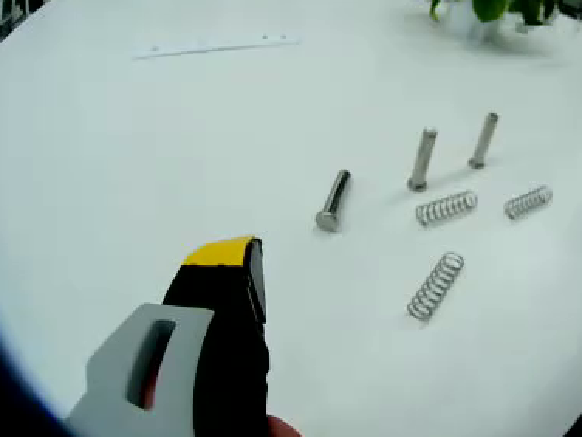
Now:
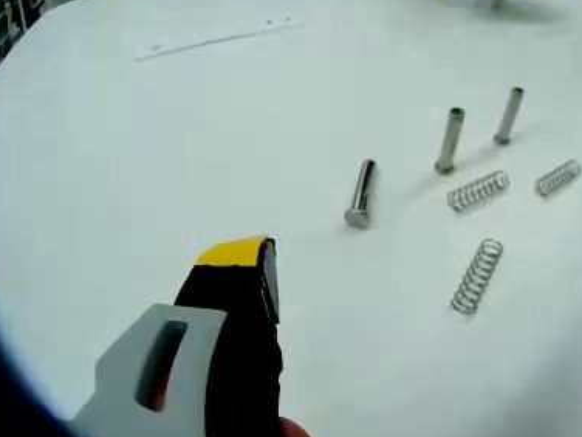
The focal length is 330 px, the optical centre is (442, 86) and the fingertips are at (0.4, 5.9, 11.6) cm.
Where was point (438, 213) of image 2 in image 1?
[405, 224]
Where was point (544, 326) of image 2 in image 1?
[499, 339]
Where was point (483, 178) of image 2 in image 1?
[453, 197]
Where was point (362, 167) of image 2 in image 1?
[337, 177]
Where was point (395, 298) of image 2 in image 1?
[355, 299]
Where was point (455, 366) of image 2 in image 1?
[407, 369]
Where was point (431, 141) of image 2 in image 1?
[406, 159]
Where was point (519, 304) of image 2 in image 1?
[475, 316]
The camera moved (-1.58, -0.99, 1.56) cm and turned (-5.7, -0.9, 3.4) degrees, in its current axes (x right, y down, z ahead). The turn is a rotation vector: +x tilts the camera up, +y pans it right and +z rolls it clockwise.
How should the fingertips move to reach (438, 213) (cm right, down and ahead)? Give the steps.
Same point in image 1: (405, 224)
Lens distortion: too large to triangulate
Depth ≈ 23.2 cm
Right of the camera ≈ -0.3 cm
Down from the camera ≈ 9.4 cm
From the fingertips = (right, down, depth) - fingertips = (-0.3, 9.4, 23.2) - (0.4, 5.9, 11.6) = (-0.7, 3.5, 11.6) cm
Between the fingers? no
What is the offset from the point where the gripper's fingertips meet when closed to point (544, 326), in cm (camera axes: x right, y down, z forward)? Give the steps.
Same point in image 1: (499, 339)
Lens distortion: significant, but it mostly cancels in the depth
Without the rotation = (499, 339) rotated by (5.7, 0.9, -3.4) degrees = (513, 287)
Parallax in y = 287 - 326 = -39 px
Pixels from centre = 287 - 86 = 201 px
Depth = (focal length * move down - pixels from centre * move ahead) / parallax = (330 * (-0.99) - 201 * 1.56) / (-39) = (-326.7 - 313.56) / (-39) = -640.26 / (-39) = 16.4 cm
Right of the camera ≈ 6.6 cm
Down from the camera ≈ 15.5 cm
From the fingertips = (right, down, depth) - fingertips = (6.6, 15.5, 16.4) - (0.4, 5.9, 11.6) = (6.2, 9.6, 4.8) cm
Between the fingers? no
